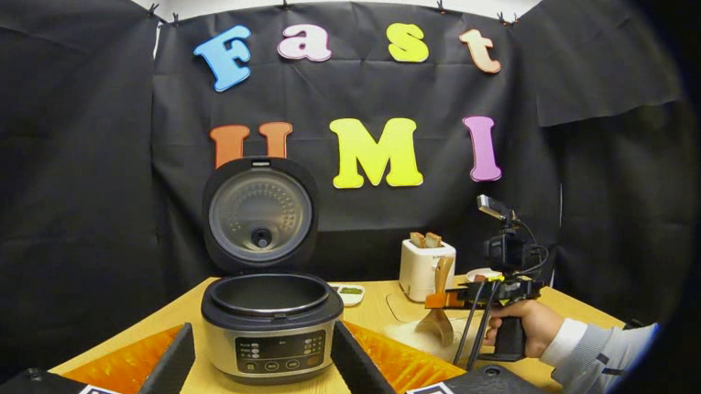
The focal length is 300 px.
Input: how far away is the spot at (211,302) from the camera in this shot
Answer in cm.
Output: Somewhere near 36.7 centimeters.
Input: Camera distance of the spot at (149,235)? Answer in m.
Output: Approximately 0.920 meters.
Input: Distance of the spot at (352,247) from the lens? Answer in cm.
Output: About 104.3 centimeters.
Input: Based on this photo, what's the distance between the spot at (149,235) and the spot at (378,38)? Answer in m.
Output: About 1.345 meters apart.
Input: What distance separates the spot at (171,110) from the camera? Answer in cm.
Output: Looks like 101.6 centimeters.
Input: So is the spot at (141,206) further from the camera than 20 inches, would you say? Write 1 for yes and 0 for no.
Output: 1
